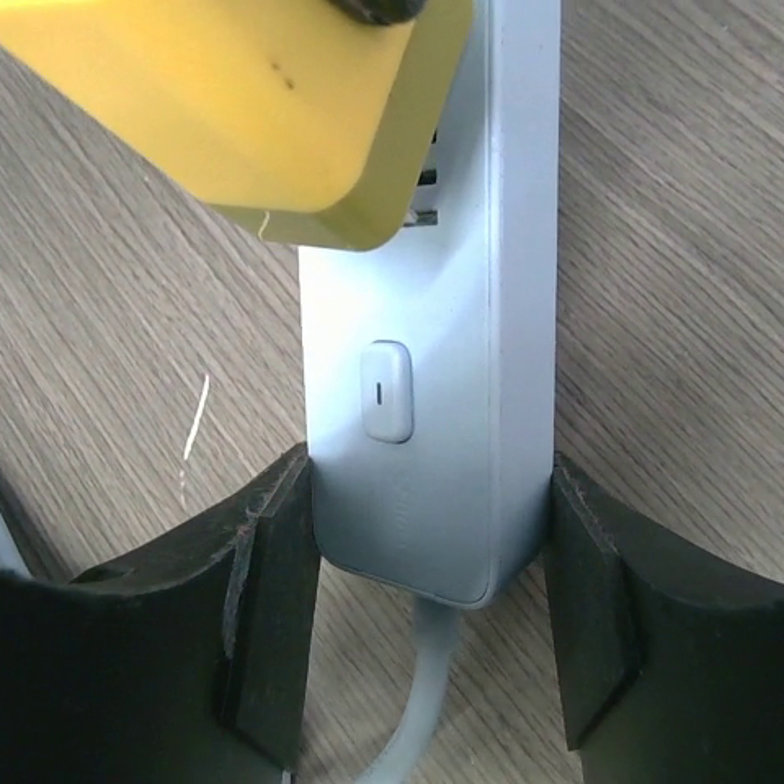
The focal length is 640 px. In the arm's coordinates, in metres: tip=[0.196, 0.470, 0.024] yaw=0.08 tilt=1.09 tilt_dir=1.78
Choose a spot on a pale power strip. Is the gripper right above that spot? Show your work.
Pale power strip: pixel (430, 311)
Going straight down, the gripper lands at: (436, 468)
Error right in the picture ≈ 0.010 m
Error up in the picture ≈ 0.023 m
Picture right, in the arm's axes = (cos(yaw), sin(yaw)) = (cos(0.08), sin(0.08)) = (0.997, 0.080)
Picture up, in the arm's axes = (-sin(yaw), cos(yaw)) = (-0.080, 0.997)
Move = error right × picture right + error up × picture up = 0.010 × (0.997, 0.080) + 0.023 × (-0.080, 0.997) = (0.008, 0.024) m
Goal = tip + move = (0.196, 0.470) + (0.008, 0.024) = (0.204, 0.494) m
Length of the move = √(0.008² + 0.024²) = 0.025 m
Lined up (within 0.02 m)? 0.025 ≥ 0.02, so no
